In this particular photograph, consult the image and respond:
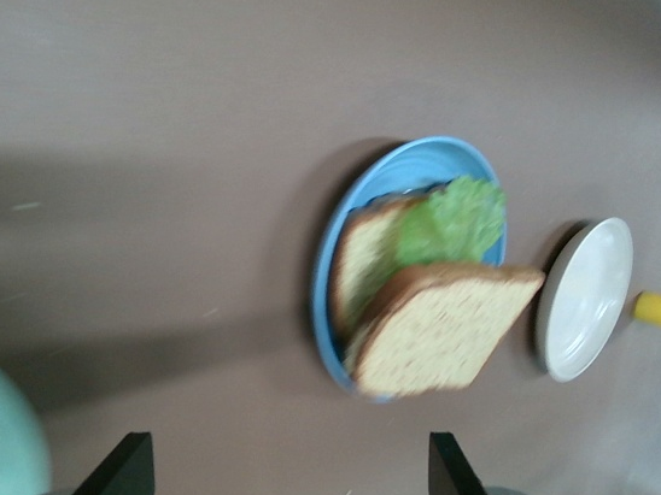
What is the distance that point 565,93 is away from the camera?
18.28 inches

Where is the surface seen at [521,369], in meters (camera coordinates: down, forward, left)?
(0.142, 0.542, -0.223)

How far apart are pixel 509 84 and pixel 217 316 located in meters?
0.31

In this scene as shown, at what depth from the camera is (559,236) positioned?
523 millimetres

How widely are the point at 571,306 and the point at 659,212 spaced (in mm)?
270

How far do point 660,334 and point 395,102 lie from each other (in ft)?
2.70

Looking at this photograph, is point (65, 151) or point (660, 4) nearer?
point (65, 151)

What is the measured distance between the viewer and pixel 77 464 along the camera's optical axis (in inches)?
9.49

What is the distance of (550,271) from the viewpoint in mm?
516

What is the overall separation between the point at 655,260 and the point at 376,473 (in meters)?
0.61

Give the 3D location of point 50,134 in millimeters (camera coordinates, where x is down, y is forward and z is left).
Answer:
(-50, 205, 124)

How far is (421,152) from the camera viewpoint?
0.34 metres

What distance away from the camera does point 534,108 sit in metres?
0.44

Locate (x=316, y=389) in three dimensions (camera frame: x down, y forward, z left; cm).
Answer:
(10.5, 34.2, 1.0)

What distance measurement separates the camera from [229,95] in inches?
9.96

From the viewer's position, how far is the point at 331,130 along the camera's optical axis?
300mm

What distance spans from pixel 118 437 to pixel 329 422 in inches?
6.34

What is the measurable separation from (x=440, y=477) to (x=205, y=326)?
178mm

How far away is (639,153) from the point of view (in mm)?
611

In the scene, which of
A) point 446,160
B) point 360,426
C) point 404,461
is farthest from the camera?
point 404,461

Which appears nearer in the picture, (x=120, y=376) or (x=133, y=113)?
(x=133, y=113)

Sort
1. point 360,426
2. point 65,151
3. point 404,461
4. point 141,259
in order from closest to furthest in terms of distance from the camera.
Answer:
point 65,151
point 141,259
point 360,426
point 404,461

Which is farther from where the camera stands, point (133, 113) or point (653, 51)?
point (653, 51)
